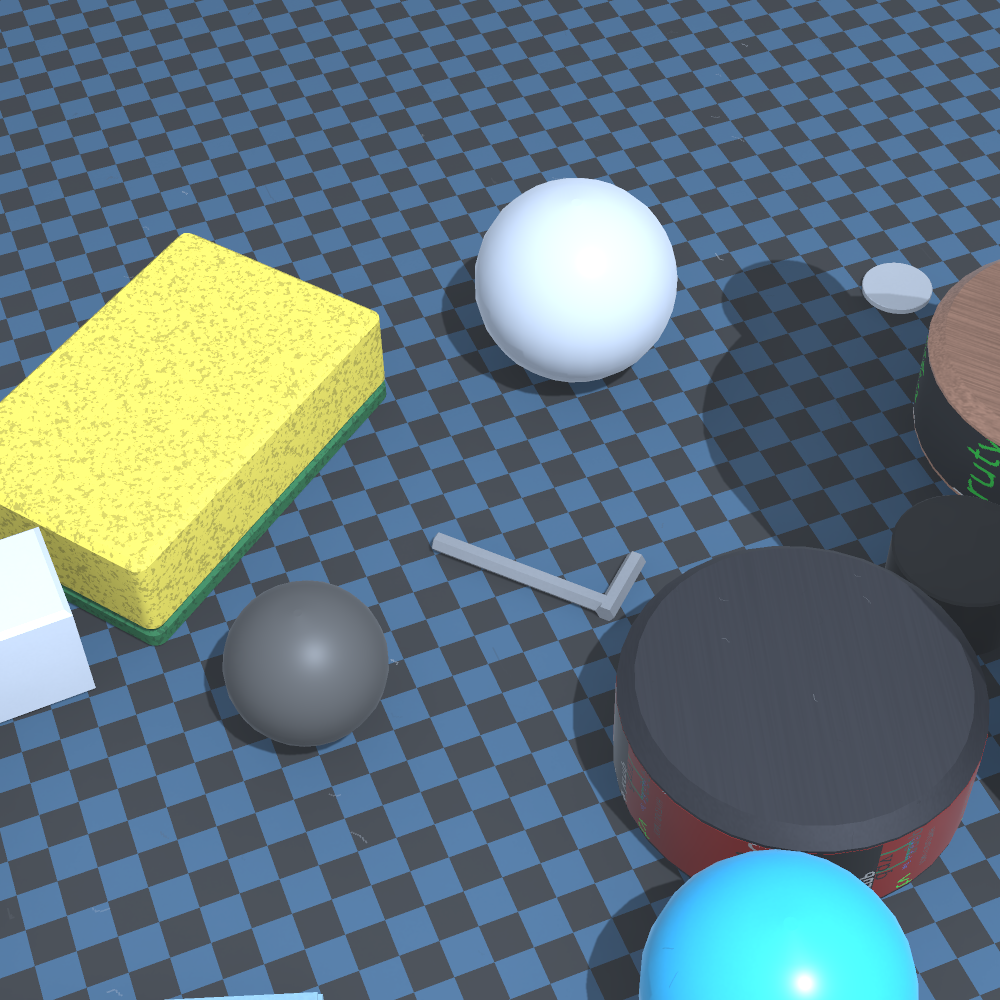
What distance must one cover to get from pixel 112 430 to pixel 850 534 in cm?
19.6

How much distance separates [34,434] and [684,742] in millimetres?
189

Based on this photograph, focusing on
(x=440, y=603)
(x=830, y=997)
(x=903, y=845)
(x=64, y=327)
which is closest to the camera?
(x=830, y=997)

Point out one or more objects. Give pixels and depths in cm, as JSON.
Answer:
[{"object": "ball", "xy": [305, 663], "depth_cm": 43.1}, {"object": "cylinder", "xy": [954, 561], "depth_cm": 46.5}]

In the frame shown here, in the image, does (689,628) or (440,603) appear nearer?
(689,628)

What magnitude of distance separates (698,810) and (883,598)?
0.239ft

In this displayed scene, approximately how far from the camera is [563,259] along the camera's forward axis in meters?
0.497

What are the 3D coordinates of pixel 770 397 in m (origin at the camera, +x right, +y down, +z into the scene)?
(0.077, -0.029, 0.533)

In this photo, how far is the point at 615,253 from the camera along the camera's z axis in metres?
0.498

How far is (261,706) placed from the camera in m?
0.435

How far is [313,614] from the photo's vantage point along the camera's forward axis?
0.436 metres

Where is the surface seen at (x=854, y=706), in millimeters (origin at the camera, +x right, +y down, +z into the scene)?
(80, 47, 421)

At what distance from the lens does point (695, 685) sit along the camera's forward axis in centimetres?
42.6

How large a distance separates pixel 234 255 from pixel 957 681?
233 millimetres

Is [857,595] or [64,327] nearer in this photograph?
[857,595]

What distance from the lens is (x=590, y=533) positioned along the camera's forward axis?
1.645 feet

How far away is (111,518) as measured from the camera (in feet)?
1.523

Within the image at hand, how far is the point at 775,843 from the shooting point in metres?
0.403
